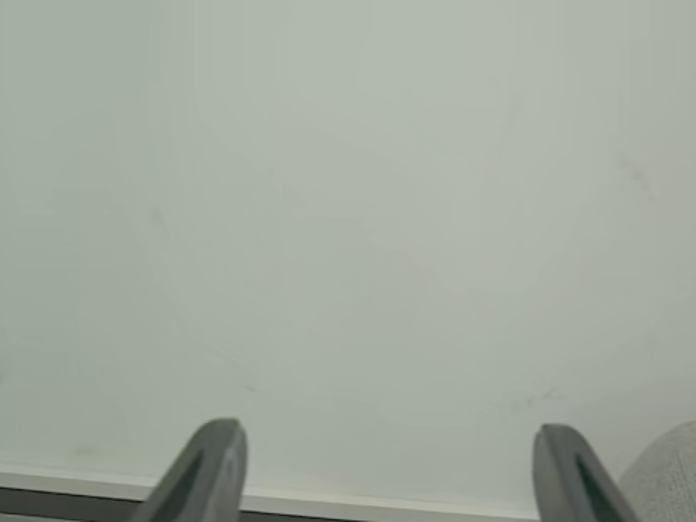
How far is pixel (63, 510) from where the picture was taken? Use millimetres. Roughly 850 mm.
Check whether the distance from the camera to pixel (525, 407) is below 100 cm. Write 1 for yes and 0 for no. 1
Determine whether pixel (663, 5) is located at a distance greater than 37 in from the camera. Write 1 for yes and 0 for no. 0
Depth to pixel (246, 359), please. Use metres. It's 0.75 m away.
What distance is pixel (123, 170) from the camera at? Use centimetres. Around 71 cm.
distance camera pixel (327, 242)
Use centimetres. The camera is 69 cm from pixel (327, 242).
